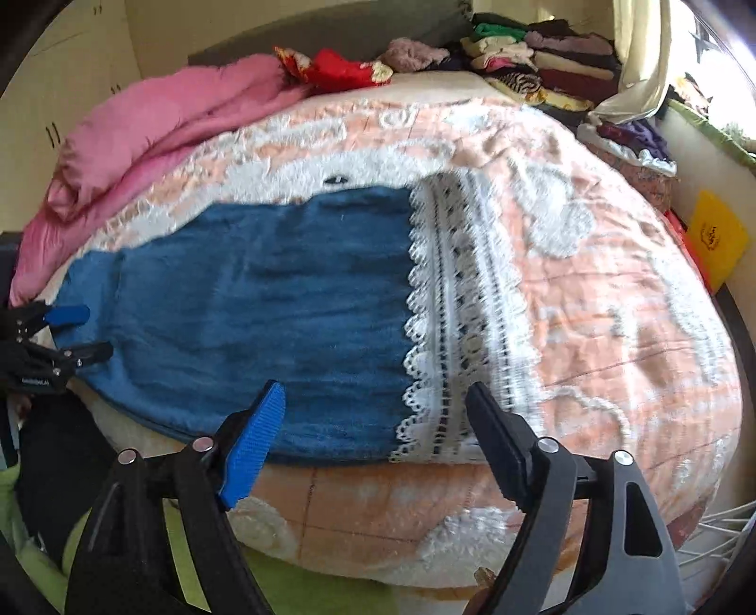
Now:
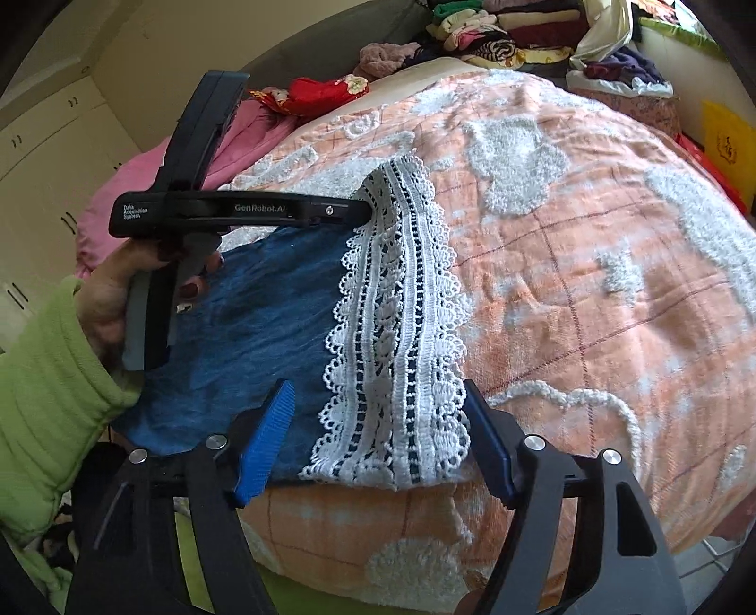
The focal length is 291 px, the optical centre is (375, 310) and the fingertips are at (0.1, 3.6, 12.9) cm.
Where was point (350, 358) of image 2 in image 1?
[433, 348]
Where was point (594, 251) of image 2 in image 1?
[609, 303]
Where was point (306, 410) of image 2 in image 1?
[382, 391]
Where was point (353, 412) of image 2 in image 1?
[438, 398]
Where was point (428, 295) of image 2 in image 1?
[506, 306]
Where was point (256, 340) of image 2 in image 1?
[299, 309]
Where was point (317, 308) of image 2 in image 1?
[377, 291]
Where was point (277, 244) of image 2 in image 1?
[322, 212]
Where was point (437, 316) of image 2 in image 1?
[516, 325]
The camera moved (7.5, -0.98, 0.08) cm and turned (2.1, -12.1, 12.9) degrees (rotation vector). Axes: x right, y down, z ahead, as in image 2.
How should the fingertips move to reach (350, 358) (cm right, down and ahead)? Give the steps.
In image 1: (433, 348)
Lens distortion: small
Without the rotation = (433, 348) rotated by (-2.1, 12.1, -12.9) degrees = (510, 340)
Shift in x = 510 − 350 = 160 px
Pixels from centre = 510 − 375 = 135 px
Depth = (focal length × move right − pixels from centre × move ahead) ÷ shift = (291 × 7.5 − 135 × 0.08) ÷ 160 = (2182.5 − 10.8) ÷ 160 = 2171.7 ÷ 160 = 13.6 cm
Right of the camera = (x − centre x) × depth ÷ focal length = (350 − 375) × 13.6 ÷ 291 = -1.2 cm
Down from the camera = (y − centre y) × depth ÷ focal length = (358 − 310) × 13.6 ÷ 291 = 2.2 cm
Offset = (right, down, depth) − fingertips = (-1.2, 2.2, 13.6) − (0.1, 3.6, 12.9) = (-1.3, -1.4, 0.7) cm
Between the fingers? maybe
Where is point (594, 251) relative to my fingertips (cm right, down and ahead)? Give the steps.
In image 1: (609, 303)
Lens distortion: too large to triangulate
Depth by eye ≈ 12.1 cm
Right of the camera ≈ 11.8 cm
Down from the camera ≈ -3.2 cm
Offset = (right, down, depth) − fingertips = (11.8, -3.2, 12.1) − (0.1, 3.6, 12.9) = (11.7, -6.8, -0.8) cm
Between the fingers? no
